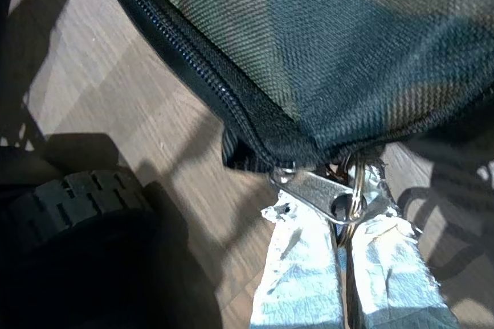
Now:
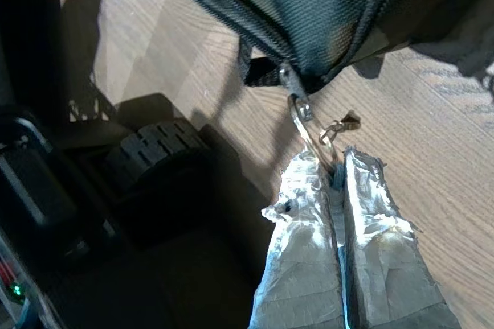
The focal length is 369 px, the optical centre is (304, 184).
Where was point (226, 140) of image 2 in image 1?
[176, 205]
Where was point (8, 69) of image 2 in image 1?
out of view
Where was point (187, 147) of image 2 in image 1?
[124, 206]
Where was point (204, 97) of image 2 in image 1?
[159, 149]
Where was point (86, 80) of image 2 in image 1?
[17, 100]
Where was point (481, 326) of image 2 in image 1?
out of view
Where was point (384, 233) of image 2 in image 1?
on the gripper
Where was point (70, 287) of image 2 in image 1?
out of view
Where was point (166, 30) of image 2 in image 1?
[130, 66]
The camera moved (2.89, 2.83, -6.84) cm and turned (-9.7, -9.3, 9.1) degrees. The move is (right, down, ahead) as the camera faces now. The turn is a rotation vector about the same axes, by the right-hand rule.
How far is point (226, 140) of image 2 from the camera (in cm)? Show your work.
Match in image 1: (176, 205)
Lens distortion: small
Corrected for the turn = (176, 205) rotated by (9.7, 9.3, -9.1) degrees = (240, 157)
Disparity in y = 157 - 140 = 17 px
Pixels from centre = 157 - 184 = -27 px
Depth = (focal length * move down - pixels from centre * move ahead) / disparity = (369 * 2.83 - (-27) * (-6.84)) / 17 = (1044.27 - 184.68) / 17 = 859.59 / 17 = 50.6 cm
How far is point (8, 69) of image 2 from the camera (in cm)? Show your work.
Match in image 1: out of view, so can't triangulate
Estimated depth ~ 69.4 cm
